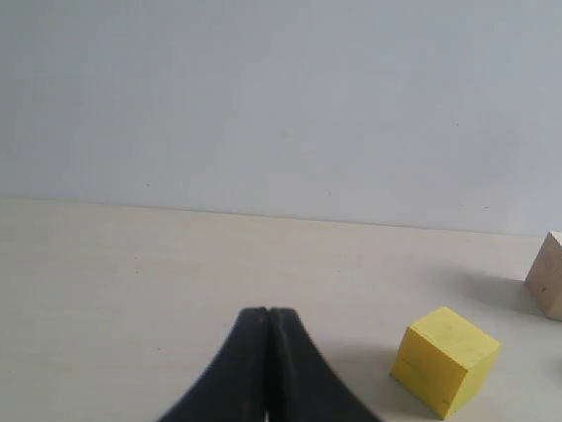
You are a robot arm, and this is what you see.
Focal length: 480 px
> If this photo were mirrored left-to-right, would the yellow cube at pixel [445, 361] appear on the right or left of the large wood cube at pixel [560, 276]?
right
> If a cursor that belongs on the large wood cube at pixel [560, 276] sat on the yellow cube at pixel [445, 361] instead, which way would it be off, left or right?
left
